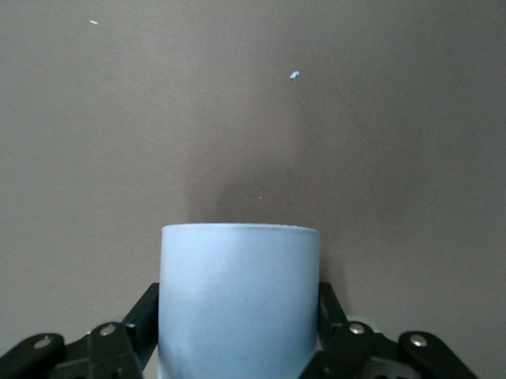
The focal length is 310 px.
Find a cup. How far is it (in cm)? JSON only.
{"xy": [238, 309], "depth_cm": 10.4}
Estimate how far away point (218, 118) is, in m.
0.212
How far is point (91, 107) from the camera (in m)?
0.216
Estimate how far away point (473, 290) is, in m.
0.198
